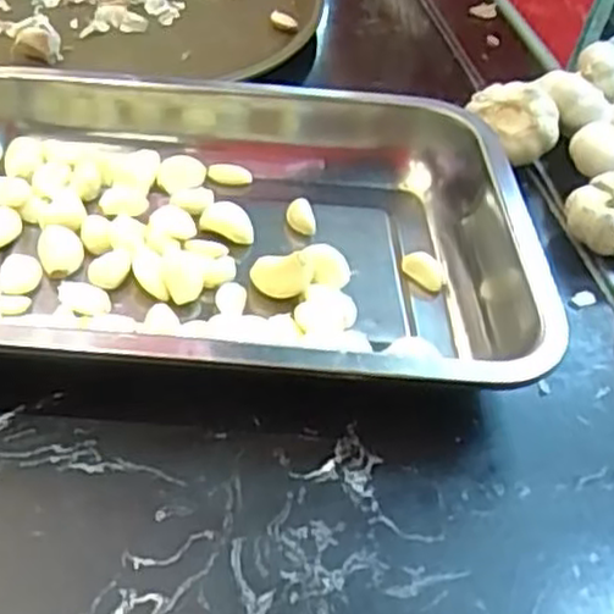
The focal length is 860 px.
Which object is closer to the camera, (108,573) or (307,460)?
(108,573)

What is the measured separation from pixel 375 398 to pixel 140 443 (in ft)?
0.356

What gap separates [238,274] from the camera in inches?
17.20

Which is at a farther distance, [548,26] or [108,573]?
[548,26]

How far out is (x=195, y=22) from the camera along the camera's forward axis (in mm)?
589

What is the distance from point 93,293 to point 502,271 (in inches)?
8.32

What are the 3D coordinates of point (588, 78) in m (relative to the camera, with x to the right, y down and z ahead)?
(0.164, -0.134, 0.516)

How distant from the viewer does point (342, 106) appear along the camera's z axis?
497 mm

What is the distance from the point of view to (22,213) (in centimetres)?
43.6

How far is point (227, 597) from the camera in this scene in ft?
1.095

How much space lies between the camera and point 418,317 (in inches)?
17.75

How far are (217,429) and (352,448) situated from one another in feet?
0.193

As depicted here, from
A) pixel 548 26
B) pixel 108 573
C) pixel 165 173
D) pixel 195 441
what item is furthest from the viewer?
pixel 548 26

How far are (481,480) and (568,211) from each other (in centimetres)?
17.0

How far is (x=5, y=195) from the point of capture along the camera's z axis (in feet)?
1.428

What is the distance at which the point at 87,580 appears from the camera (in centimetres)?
32.7

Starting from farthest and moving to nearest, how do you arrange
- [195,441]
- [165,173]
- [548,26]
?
1. [548,26]
2. [165,173]
3. [195,441]

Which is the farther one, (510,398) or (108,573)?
(510,398)

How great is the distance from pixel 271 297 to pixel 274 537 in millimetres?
126

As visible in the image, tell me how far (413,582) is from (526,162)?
0.266 metres

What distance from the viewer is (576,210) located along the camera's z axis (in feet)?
1.554

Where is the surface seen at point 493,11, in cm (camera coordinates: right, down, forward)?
(13.5, -21.4, 62.7)

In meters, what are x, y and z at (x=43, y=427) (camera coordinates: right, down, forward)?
(-0.114, 0.052, 0.367)
